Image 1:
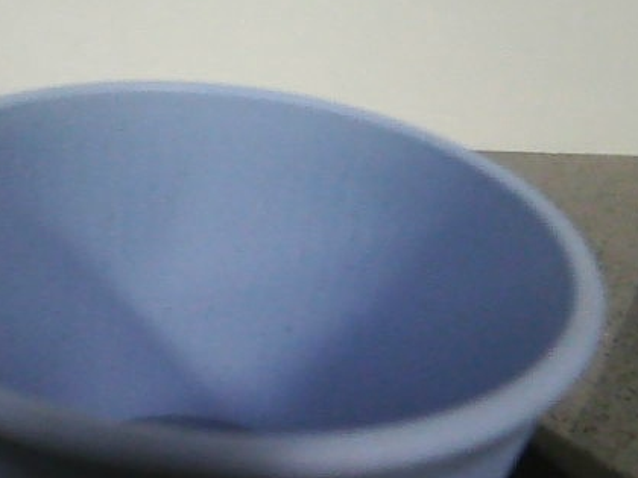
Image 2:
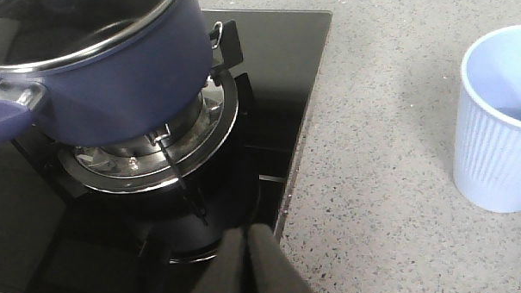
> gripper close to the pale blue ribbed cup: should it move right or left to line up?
right
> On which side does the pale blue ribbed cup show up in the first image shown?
left
